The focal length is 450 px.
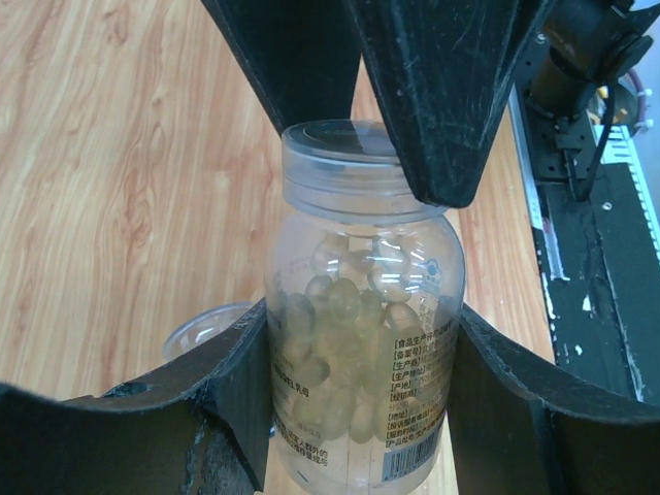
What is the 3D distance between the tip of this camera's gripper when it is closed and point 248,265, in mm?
263

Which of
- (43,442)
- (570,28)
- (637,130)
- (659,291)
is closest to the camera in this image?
(43,442)

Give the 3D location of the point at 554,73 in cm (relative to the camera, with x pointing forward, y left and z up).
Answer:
(41.8, -21.9, 17.0)

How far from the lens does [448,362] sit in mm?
110

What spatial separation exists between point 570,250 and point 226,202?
0.326m

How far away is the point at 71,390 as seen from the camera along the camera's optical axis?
35.7 centimetres

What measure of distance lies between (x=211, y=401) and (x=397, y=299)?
41 millimetres

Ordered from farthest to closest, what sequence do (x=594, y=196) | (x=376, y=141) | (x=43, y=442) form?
1. (x=594, y=196)
2. (x=376, y=141)
3. (x=43, y=442)

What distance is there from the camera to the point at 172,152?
445mm

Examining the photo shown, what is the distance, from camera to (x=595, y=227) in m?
0.410

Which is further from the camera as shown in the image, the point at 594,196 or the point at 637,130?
the point at 637,130

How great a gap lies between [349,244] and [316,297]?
1.4 cm

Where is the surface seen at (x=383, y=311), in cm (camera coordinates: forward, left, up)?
(9.4, -1.1, -1.4)

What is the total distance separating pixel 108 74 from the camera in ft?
1.588

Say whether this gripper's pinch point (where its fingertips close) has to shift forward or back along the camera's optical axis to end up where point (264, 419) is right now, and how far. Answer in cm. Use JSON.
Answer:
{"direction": "back", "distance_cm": 3.4}

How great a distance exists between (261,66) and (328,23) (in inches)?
0.86

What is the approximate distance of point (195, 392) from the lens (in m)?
0.073

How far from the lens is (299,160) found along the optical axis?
0.292ft

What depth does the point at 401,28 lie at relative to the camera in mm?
63

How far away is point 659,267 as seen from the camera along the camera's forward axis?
0.392m

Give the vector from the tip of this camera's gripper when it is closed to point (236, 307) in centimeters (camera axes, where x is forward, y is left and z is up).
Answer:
(22.1, 8.6, -3.0)

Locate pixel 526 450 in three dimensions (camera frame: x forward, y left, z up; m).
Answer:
(0.068, -0.031, -0.032)

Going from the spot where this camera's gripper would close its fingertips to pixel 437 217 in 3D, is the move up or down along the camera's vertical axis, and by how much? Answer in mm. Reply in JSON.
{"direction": "up", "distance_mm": 26}

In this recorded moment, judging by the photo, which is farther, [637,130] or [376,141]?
[637,130]

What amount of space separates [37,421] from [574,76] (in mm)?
484

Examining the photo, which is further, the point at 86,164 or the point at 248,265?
the point at 86,164

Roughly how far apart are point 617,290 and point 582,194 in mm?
99
